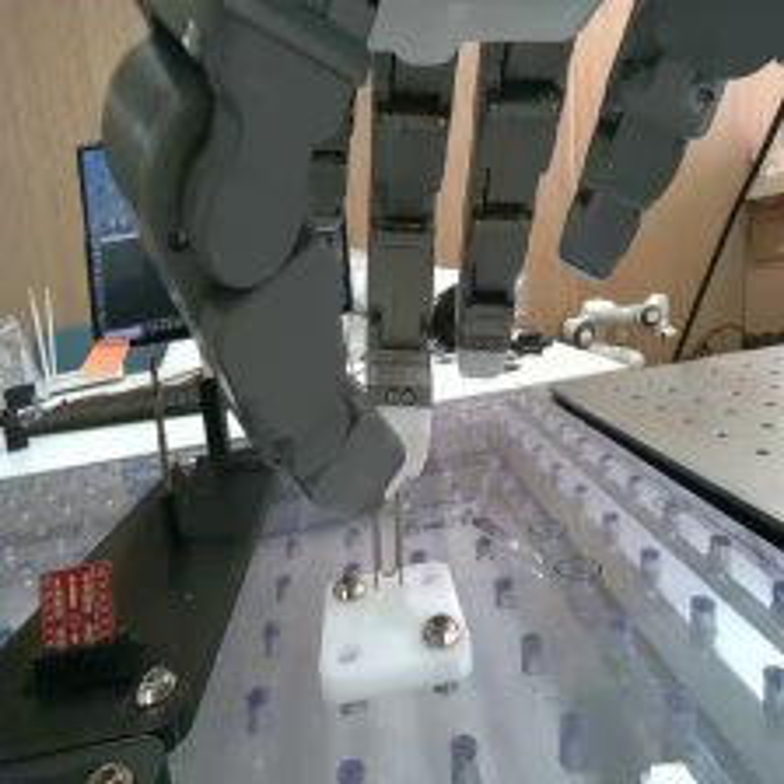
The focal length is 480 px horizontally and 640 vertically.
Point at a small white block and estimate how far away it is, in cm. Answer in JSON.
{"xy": [393, 659], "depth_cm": 12.3}
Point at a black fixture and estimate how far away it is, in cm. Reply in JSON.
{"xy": [194, 568], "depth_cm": 17.8}
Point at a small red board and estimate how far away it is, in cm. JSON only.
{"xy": [78, 607], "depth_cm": 13.4}
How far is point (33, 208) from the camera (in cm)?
248.2
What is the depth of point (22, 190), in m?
2.472
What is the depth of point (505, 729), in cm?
10.9
